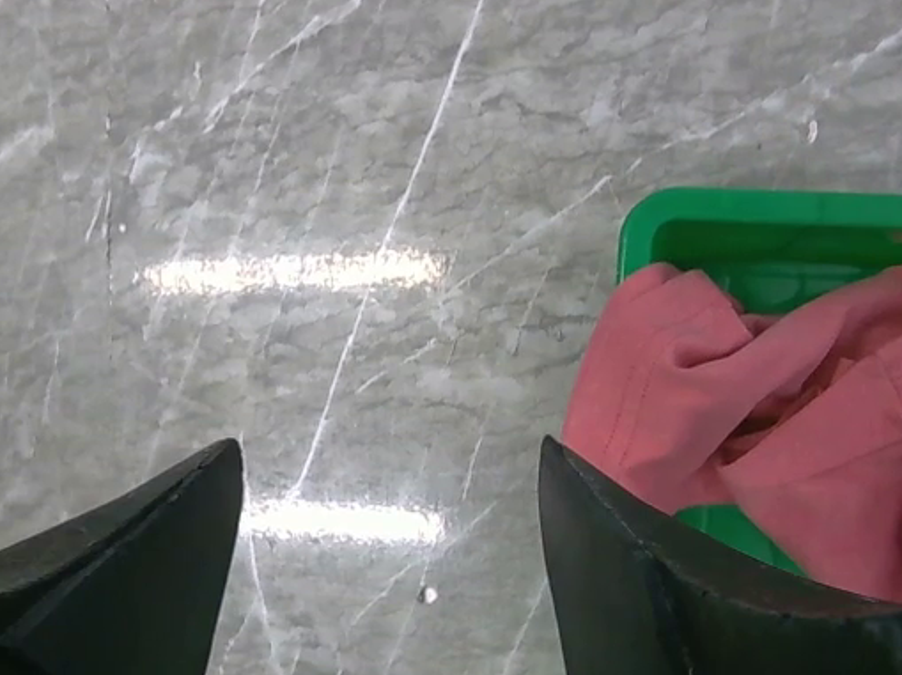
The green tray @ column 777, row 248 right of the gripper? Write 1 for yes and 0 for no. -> 1
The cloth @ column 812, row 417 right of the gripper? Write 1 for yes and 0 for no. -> 1
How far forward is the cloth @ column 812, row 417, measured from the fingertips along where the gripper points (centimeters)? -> About 7.0 cm
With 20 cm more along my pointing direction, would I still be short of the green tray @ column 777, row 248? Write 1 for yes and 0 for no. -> 0
